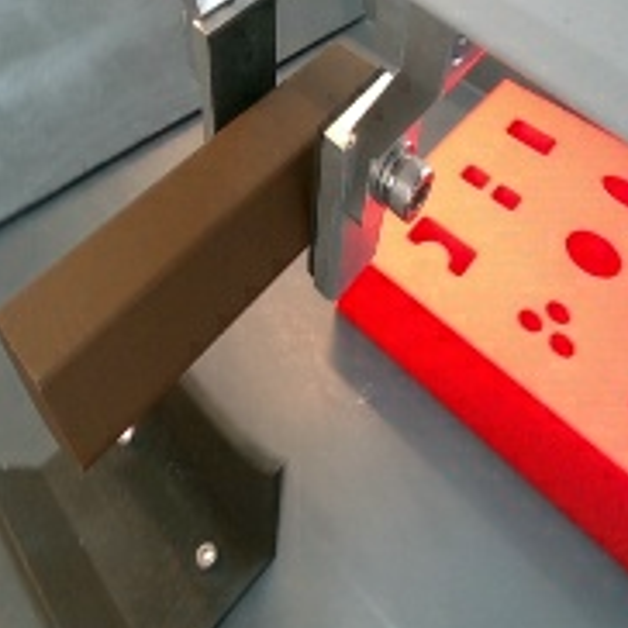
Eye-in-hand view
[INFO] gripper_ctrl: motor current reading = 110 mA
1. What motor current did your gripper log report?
110 mA
2. am i right that pixel column 160, row 250 is further from camera than the board at column 560, row 305
nope
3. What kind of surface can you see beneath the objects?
A plain grey surface
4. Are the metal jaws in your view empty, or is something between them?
There is a brown bar between them.
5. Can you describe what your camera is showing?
I see a brown rectangular bar between two metal jaws, with a dark bent metal piece below it and a red board with variously shaped cutouts to the right, over a grey surface.
